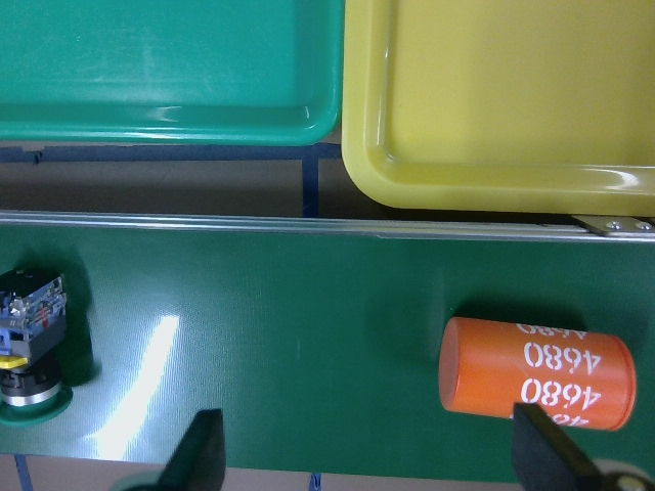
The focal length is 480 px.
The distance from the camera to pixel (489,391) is 0.222 m.
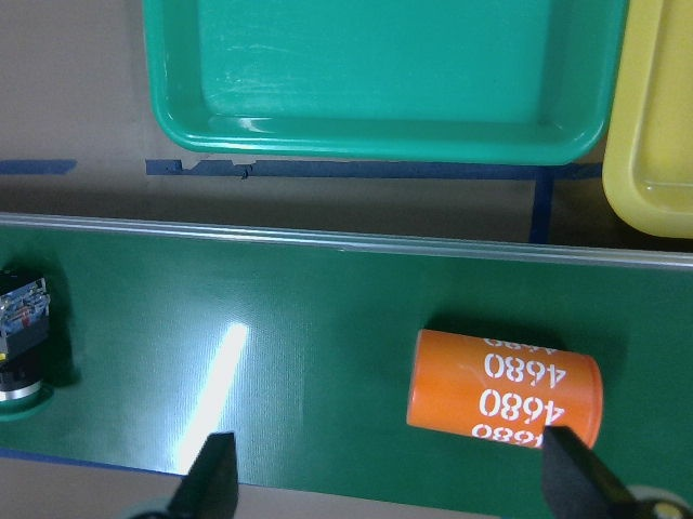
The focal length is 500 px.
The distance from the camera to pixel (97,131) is 0.328 m.
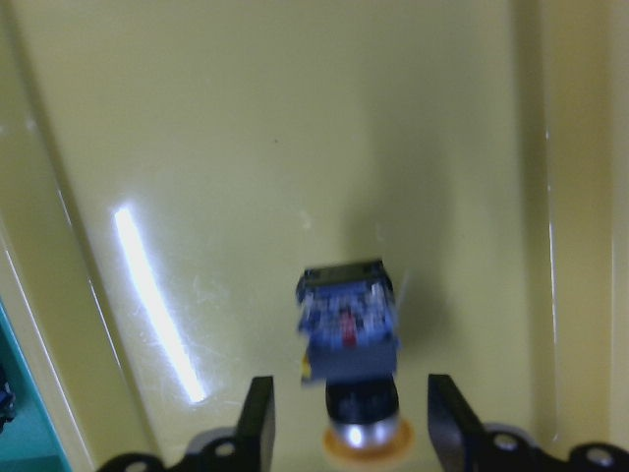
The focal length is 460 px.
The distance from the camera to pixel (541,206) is 0.199 m.
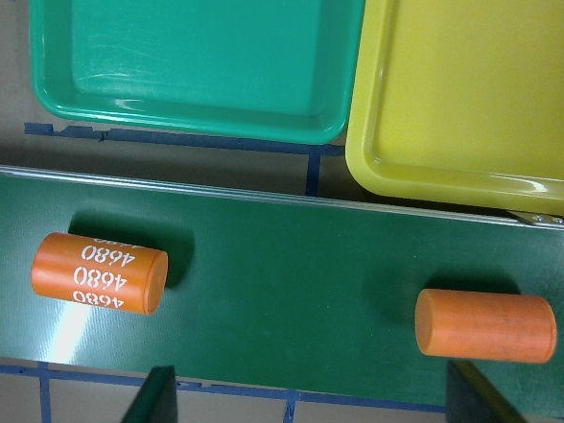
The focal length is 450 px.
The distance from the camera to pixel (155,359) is 0.345 m.
